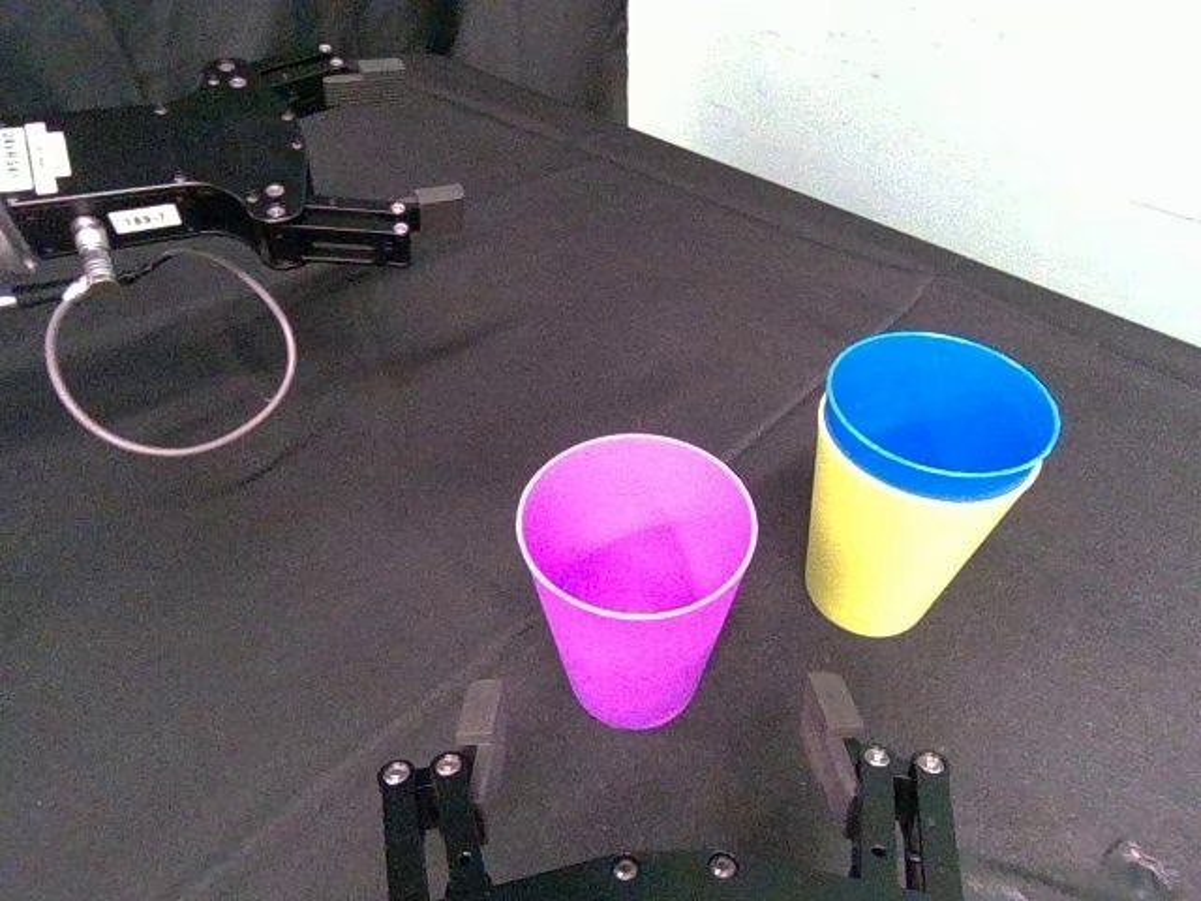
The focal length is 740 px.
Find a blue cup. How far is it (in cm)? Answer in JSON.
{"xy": [931, 412], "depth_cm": 24.6}
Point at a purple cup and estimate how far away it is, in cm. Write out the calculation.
Location: (635, 524)
Edge pixels: (604, 438), (695, 687)
Apparent size = √((695 - 604)² + (687 - 438)²) = 265 px
Real size ≈ 8.0 cm
Depth = focal length · real size / apparent size = 740 · 8.0 / 265 = 22.3 cm
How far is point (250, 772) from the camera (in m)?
0.230
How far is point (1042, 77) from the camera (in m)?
0.592
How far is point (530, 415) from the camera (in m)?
0.348
